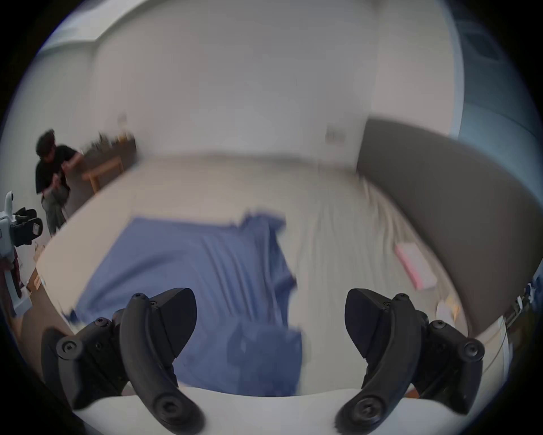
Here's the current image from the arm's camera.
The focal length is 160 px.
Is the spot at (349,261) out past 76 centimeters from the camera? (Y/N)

N

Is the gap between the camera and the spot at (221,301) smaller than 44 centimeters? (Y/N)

Y

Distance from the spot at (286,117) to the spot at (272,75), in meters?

0.373

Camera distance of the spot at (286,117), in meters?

1.120

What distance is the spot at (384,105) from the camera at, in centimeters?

81.4

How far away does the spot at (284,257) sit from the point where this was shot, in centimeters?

46.3

